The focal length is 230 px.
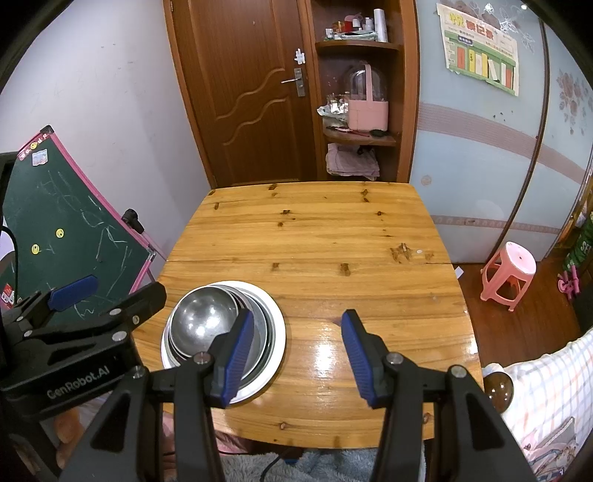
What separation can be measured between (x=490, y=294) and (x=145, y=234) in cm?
170.5

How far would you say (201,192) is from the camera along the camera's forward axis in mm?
1566

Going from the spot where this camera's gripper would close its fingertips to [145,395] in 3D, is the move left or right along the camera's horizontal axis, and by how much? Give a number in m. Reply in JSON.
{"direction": "left", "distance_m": 0.052}

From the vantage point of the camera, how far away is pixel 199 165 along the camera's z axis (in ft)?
4.886

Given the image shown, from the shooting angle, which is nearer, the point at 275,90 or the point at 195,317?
the point at 195,317

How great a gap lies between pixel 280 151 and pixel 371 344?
157.2 cm

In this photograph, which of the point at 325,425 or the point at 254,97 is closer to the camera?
the point at 325,425

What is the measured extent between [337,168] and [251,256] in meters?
0.836

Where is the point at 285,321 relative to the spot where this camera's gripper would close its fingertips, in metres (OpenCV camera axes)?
(-0.020, 0.073, 0.238)

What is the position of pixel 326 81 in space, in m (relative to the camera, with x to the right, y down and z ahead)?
(0.172, -1.031, 1.043)

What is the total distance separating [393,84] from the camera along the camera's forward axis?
2.103 feet

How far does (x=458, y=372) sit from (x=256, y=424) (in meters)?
0.299

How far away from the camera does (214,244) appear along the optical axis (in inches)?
20.60

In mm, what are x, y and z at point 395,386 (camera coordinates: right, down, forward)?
(34, 46, 64)

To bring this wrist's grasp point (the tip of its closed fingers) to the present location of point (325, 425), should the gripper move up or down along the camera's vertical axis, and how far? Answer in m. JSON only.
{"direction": "down", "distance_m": 0.196}

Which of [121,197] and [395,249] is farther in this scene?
[121,197]

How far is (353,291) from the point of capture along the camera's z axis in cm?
39.3

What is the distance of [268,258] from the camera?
46.9cm

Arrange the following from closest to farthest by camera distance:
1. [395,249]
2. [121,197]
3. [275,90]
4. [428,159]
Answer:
[395,249]
[428,159]
[121,197]
[275,90]

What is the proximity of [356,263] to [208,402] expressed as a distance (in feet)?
1.322

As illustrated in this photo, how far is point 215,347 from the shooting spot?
8.6 centimetres

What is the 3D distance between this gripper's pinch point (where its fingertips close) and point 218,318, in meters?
0.200

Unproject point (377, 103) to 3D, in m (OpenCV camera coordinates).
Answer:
(0.337, -0.638, 0.749)

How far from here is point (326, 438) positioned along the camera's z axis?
0.232 m

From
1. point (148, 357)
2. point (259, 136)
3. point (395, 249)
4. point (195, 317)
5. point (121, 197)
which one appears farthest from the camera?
point (259, 136)

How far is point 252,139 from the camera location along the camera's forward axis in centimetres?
140.3

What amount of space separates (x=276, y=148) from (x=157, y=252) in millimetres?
1079
